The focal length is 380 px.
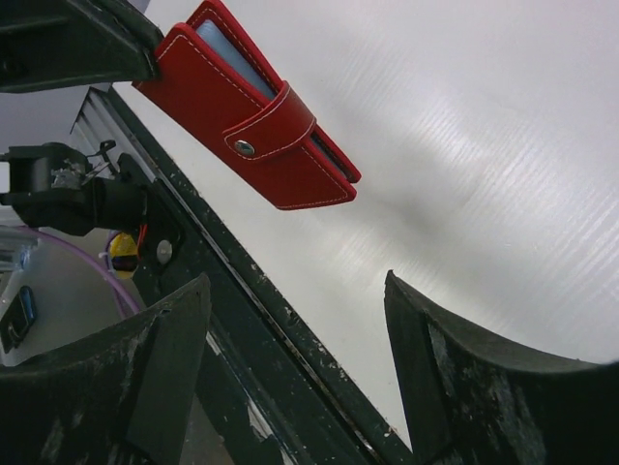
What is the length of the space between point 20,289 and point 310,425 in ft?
2.14

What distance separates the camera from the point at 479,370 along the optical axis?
0.211 feet

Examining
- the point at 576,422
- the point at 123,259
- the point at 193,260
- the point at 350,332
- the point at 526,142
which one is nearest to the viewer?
the point at 576,422

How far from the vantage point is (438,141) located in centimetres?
28.5

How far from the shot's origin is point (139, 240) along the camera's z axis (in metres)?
0.49

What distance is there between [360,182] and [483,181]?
0.10m

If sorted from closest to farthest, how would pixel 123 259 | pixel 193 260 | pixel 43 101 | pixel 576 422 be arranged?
1. pixel 576 422
2. pixel 193 260
3. pixel 123 259
4. pixel 43 101

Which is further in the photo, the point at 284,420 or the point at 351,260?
the point at 284,420

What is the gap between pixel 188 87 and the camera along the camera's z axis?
154mm

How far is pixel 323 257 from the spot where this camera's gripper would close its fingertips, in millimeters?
186

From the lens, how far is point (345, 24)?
0.35 m

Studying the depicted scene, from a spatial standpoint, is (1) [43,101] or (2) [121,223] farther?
(1) [43,101]

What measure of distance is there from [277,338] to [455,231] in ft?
0.62

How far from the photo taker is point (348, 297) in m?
0.32

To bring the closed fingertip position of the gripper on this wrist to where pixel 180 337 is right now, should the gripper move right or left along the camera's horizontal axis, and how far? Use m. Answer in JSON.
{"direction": "left", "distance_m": 0.033}

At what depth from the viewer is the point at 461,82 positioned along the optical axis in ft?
0.92

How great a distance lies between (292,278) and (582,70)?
0.864 feet

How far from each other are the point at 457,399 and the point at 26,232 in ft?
2.73

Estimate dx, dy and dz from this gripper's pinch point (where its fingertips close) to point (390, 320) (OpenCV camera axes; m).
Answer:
(0.034, 0.011, -0.013)

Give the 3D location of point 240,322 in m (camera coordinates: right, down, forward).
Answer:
(-0.073, 0.089, 0.386)

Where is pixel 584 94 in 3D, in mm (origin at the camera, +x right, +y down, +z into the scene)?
(170, -87, 234)

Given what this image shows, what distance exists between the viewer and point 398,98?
308mm

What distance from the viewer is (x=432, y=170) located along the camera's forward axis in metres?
0.28

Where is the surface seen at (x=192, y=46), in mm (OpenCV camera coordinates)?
(-43, -69, 137)

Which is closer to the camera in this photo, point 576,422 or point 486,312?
point 576,422

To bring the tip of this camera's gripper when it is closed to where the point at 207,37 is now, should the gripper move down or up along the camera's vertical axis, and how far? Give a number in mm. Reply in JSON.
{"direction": "up", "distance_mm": 96}

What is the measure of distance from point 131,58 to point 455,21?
24.7 centimetres
